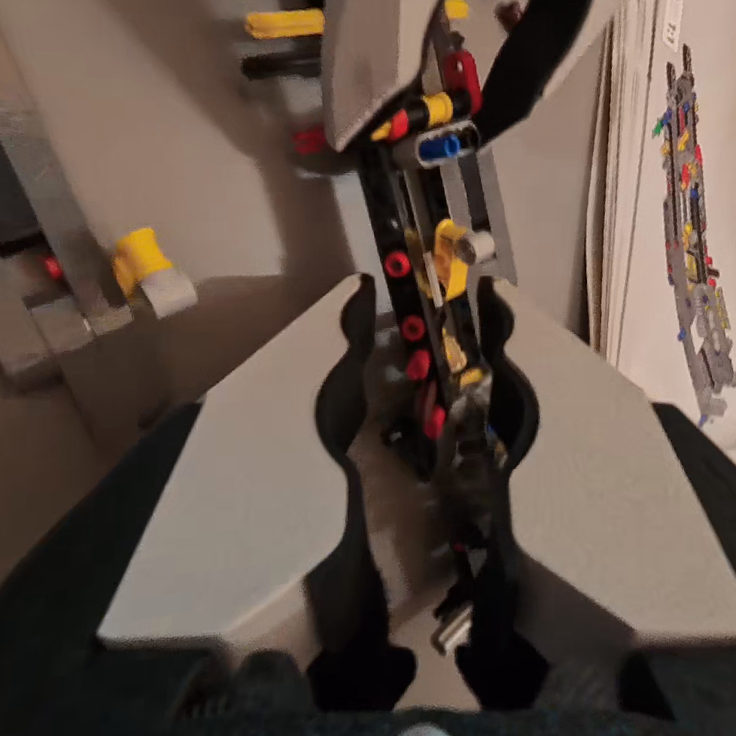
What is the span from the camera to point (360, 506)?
8.0cm

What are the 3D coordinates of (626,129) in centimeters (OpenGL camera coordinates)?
(9.6, 8.8, -21.1)

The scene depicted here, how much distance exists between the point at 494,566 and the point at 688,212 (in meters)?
0.17

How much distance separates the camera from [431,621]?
202mm

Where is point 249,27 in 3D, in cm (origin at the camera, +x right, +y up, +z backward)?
(-2.4, 7.3, -13.1)

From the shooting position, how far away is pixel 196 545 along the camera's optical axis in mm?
76

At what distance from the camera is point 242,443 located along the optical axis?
0.295 feet

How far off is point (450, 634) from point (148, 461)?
127mm

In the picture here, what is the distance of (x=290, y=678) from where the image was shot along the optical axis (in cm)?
6.1

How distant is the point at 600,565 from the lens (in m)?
0.07

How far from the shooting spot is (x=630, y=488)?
0.252 ft

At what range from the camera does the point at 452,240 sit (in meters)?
0.16

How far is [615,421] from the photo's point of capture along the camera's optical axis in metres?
0.09

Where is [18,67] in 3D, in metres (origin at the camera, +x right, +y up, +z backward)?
(-0.064, 0.056, -0.119)

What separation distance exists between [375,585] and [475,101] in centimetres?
13.7
